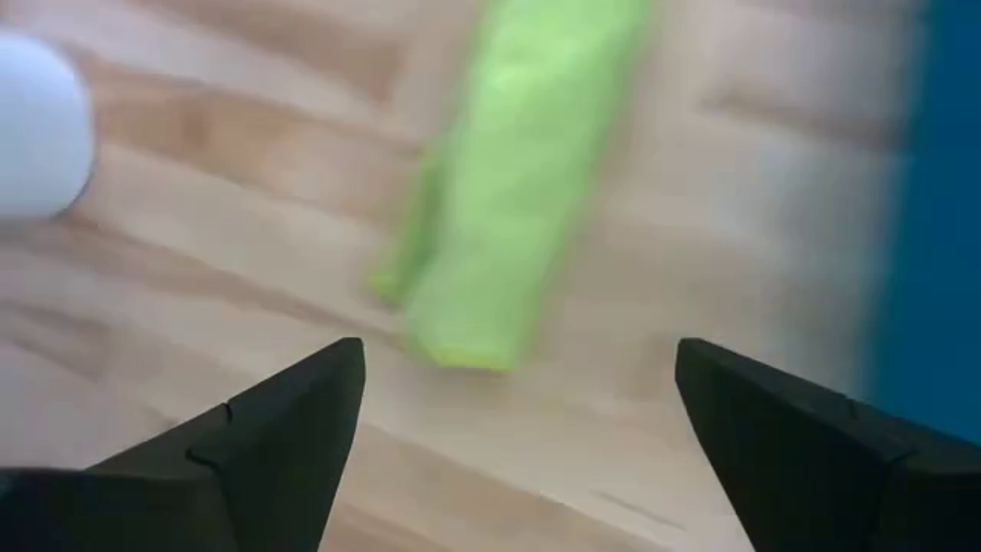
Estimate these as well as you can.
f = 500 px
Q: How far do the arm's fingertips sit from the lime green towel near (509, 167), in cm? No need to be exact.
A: 10
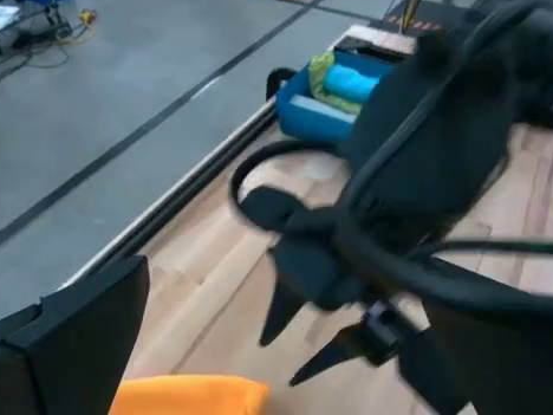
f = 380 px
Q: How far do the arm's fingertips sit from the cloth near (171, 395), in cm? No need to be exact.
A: 30
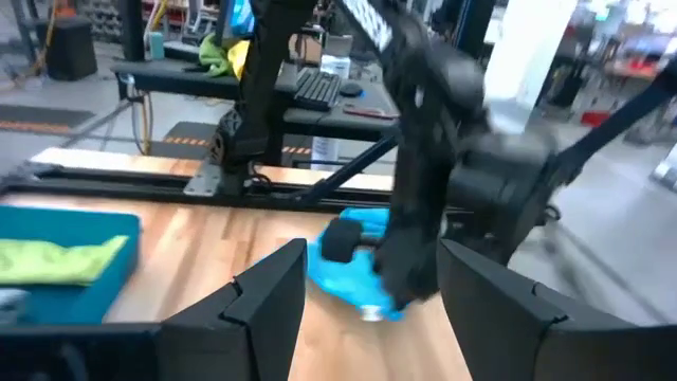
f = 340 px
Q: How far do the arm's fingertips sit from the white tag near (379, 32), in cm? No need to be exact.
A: 27
